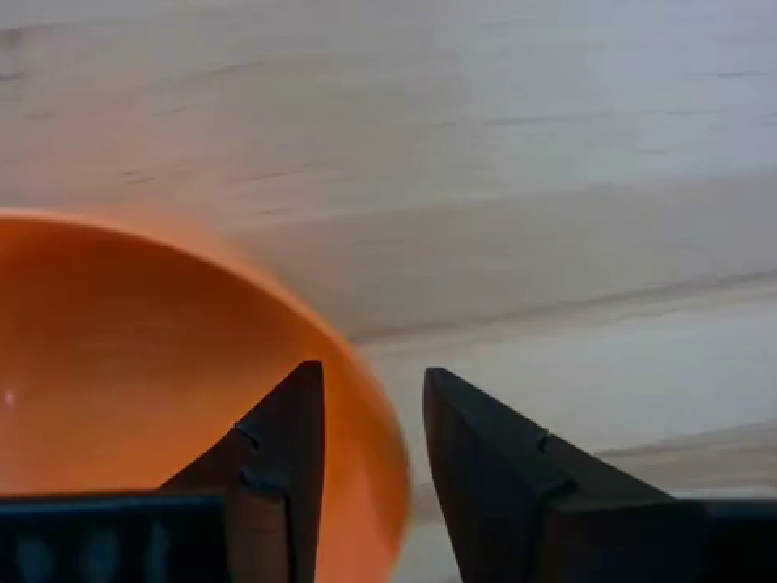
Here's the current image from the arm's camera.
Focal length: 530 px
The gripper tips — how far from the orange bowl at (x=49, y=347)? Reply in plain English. About 7.9 centimeters from the orange bowl.
